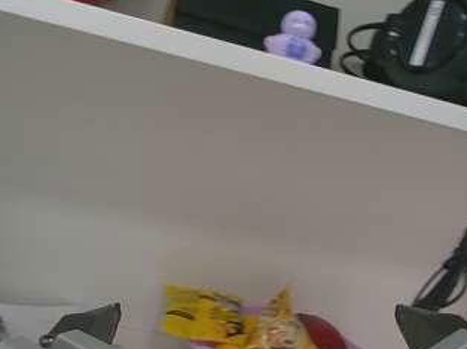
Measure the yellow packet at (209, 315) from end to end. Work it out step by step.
Real size ≈ 8.2 cm
Edge pixels: (165, 310), (242, 320)
Size in pixels = √((242 - 165)² + (320 - 310)²) = 78 px
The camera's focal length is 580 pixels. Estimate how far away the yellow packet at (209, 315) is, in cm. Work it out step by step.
Depth = focal length · real size / size in pixels = 580 · 8.2 / 78 = 61.0 cm
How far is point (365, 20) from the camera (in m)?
0.676
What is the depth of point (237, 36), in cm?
54.3
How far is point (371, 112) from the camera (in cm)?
70.4
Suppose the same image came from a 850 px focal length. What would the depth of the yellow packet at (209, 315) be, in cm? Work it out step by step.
Depth = focal length · real size / size in pixels = 850 · 8.2 / 78 = 89.4 cm
